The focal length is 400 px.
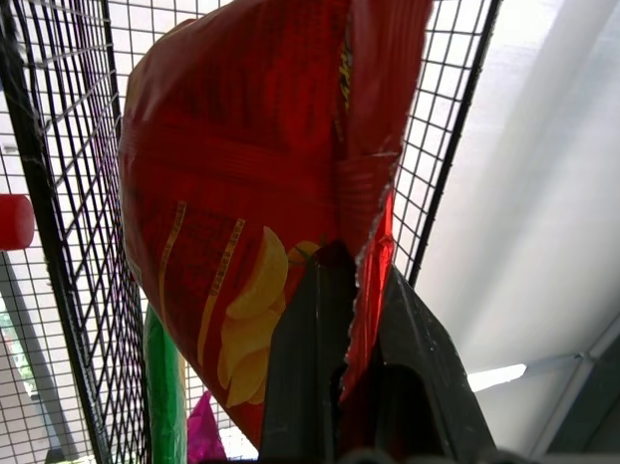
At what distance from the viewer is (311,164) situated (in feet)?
0.33

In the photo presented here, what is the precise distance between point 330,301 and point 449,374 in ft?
0.08

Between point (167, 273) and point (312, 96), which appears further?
point (167, 273)

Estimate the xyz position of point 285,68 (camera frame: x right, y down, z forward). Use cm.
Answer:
(-0.6, -4.0, 9.7)

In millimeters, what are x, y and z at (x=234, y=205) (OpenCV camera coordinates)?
(-22, -8, 115)

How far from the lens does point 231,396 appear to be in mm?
122

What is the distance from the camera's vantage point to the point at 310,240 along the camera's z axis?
10.2 centimetres

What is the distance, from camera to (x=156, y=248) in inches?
5.54

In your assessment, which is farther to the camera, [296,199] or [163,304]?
[163,304]

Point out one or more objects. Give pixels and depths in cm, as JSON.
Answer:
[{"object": "red bag", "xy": [244, 192], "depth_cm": 11.3}]

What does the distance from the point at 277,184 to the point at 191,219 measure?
0.04 metres

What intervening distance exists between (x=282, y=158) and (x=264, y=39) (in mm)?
30

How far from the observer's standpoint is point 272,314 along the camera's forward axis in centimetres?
11.2

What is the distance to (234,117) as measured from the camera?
112 millimetres

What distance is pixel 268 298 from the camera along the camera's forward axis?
0.11m

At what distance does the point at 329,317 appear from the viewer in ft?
0.23

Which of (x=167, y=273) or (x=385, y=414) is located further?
(x=167, y=273)

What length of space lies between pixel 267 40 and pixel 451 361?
0.279 ft
